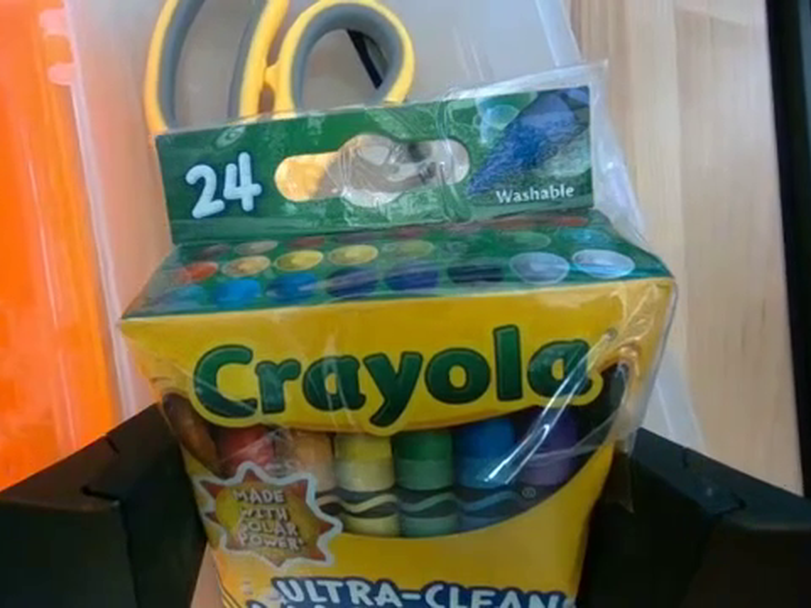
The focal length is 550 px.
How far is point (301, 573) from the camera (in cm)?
8.0
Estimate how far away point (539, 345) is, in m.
0.066
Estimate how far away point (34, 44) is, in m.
0.155
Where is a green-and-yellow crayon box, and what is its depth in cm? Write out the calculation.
Pixel: (397, 347)
Edges: (155, 389), (663, 338)
Size in pixels = √((663 - 155)² + (389 - 338)²) = 511 px
Physical size ≈ 6.5 cm
Distance from the camera = focal length · physical size / size in pixels = 550 · 6.5 / 511 = 7.0 cm
